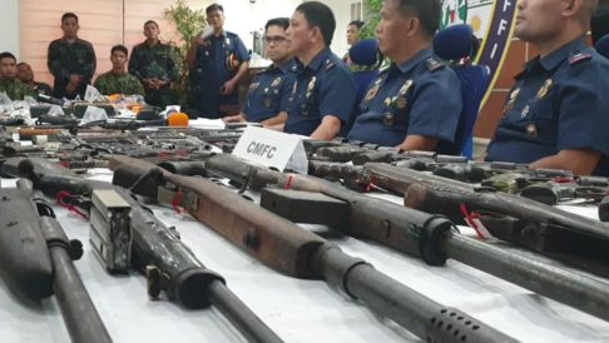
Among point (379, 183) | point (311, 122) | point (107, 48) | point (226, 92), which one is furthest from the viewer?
point (107, 48)

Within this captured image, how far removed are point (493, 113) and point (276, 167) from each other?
15.0ft

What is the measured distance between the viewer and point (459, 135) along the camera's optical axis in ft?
9.91

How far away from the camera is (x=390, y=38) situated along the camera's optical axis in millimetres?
3244

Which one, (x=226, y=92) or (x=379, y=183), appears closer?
(x=379, y=183)

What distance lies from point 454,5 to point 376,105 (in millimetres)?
3091

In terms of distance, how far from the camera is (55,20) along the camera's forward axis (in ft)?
33.4

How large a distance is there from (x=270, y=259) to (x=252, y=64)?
25.9 ft

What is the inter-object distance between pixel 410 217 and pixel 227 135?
1.91 meters

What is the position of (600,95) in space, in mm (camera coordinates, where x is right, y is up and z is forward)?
(977, 250, 2169)

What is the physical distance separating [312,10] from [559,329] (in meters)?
3.66

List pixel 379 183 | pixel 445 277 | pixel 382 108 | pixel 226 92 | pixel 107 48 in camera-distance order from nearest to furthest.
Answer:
pixel 445 277 < pixel 379 183 < pixel 382 108 < pixel 226 92 < pixel 107 48

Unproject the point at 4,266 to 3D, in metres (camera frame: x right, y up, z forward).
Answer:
(-0.34, -0.11, 0.79)

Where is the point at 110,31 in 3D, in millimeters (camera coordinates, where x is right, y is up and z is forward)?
(-2999, 2169, 10563)

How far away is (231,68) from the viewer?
8313 mm

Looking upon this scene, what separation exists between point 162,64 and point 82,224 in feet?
26.9

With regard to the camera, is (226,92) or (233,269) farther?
(226,92)

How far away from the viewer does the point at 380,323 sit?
0.74 meters

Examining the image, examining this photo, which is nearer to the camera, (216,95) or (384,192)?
(384,192)

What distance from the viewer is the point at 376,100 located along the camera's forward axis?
3307 millimetres

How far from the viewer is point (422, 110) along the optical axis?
285cm

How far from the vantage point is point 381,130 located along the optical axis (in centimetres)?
313

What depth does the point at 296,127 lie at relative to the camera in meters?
4.12
